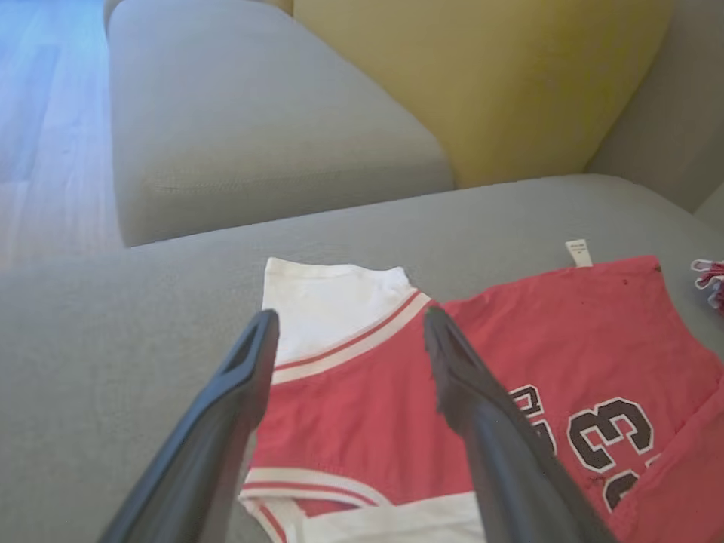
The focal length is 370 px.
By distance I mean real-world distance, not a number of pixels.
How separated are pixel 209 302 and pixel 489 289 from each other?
0.813 feet

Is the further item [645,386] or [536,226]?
[536,226]

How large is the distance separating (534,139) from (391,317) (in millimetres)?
548

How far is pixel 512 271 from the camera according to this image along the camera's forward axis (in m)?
0.387

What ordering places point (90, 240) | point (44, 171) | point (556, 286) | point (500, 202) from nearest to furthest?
point (556, 286)
point (500, 202)
point (90, 240)
point (44, 171)

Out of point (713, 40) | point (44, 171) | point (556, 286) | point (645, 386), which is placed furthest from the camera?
point (44, 171)

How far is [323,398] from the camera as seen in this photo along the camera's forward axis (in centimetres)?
24.6

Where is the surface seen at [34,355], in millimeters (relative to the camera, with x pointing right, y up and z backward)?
(-236, -60, -248)

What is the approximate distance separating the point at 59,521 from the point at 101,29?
2.499 m

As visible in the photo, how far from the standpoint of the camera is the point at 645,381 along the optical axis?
30.8 centimetres

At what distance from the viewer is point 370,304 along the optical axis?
1.010 ft

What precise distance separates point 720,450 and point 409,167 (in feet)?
1.724

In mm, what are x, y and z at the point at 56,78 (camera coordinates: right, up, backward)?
(-1213, 774, -1405)

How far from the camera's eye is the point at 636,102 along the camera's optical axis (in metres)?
0.714

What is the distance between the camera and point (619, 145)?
75.9 centimetres

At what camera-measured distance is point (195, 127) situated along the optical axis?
55.2cm

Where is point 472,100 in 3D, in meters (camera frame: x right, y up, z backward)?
(0.198, 0.306, -0.677)

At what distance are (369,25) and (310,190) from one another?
23.86 inches

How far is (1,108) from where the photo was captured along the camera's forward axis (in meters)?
1.179

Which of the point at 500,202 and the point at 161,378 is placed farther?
the point at 500,202

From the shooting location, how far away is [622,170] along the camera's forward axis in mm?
766

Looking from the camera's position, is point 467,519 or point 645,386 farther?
point 645,386

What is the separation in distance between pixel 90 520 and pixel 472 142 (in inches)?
28.57
